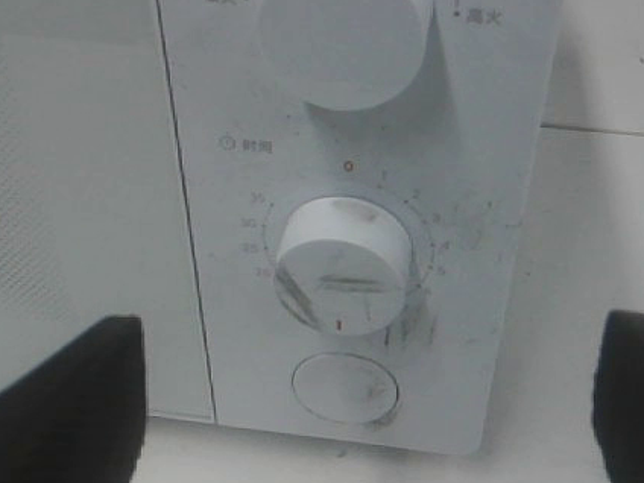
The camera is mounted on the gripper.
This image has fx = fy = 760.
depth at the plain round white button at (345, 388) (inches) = 10.0
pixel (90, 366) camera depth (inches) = 4.0
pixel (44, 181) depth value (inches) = 8.6
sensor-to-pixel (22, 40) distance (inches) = 7.5
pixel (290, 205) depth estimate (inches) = 8.2
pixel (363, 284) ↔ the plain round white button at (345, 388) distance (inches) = 2.6
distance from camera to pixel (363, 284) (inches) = 7.9
